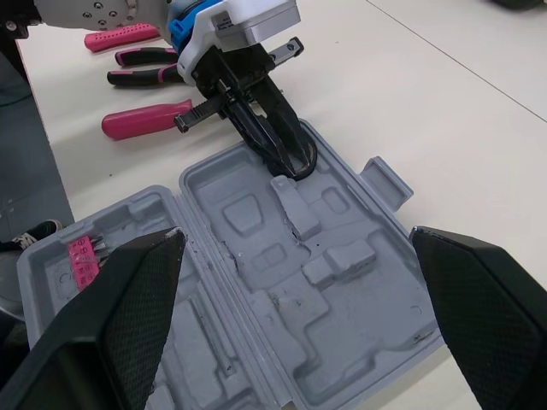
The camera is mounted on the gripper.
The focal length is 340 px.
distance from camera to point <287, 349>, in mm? 196 mm
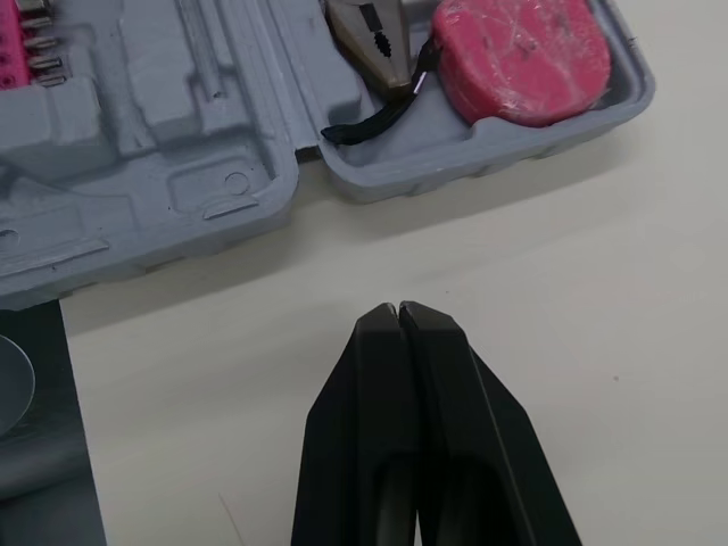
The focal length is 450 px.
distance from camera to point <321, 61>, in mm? 145 mm
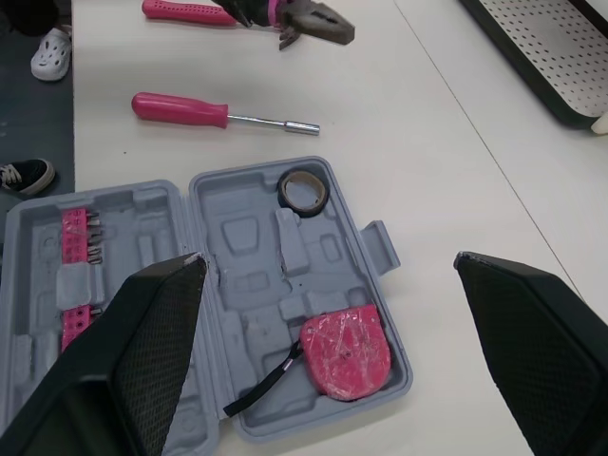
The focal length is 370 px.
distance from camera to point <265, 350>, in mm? 246 mm
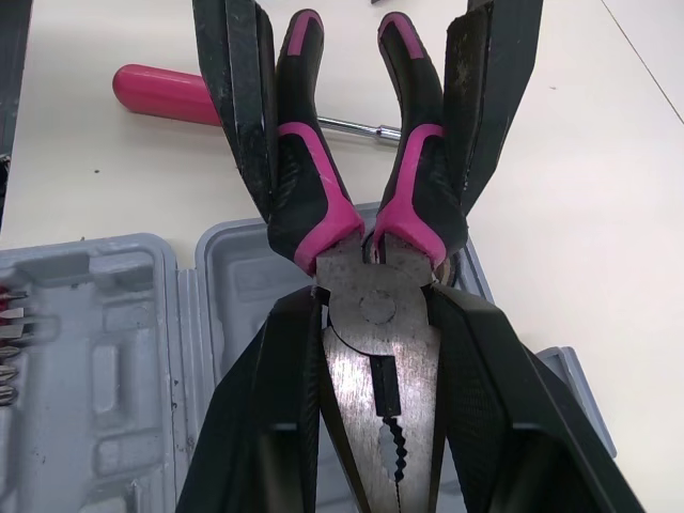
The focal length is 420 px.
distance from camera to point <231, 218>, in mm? 193 mm
